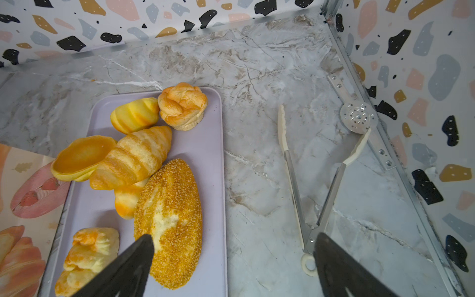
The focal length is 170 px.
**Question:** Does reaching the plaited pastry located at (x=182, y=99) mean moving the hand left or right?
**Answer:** left

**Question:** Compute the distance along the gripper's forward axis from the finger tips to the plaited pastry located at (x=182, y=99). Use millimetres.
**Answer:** 246

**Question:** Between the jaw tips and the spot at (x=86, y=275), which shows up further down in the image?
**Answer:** the spot at (x=86, y=275)

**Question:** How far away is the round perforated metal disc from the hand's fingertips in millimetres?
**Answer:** 342

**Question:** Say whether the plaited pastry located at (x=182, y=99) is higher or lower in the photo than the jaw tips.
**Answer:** higher

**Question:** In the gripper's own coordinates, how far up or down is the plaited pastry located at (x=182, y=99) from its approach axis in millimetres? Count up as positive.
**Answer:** 23

